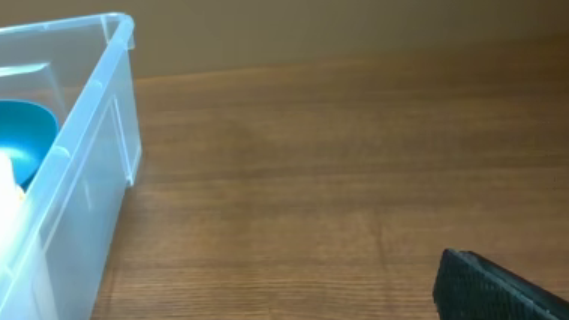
For alignment with the container seen at (56,63), what lateral step should the arm take? Report lengths in mm. No need to be exact.
Answer: left: 158
How far away along the pointing direction is the container seen at (56,63) from the gripper fingertips? Report lengths in mm. No need to be exact. Just the number.
Answer: 368
